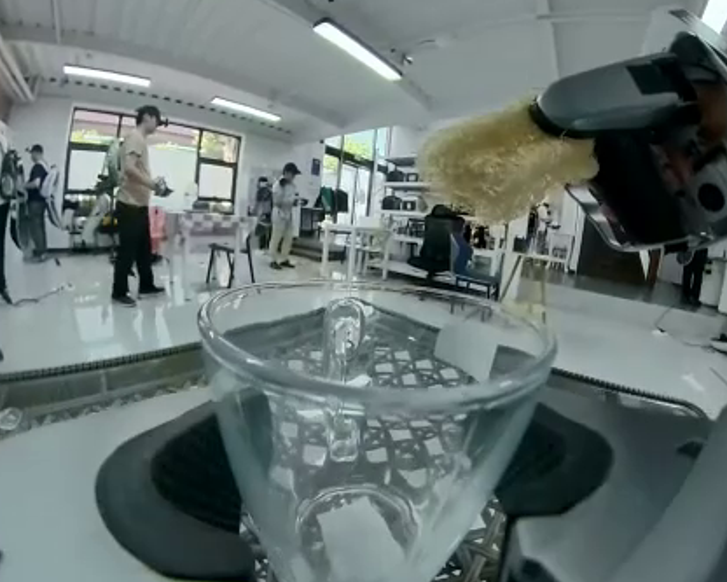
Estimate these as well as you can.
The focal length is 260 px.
is there a scrubber here
Answer yes or no.
Answer: yes
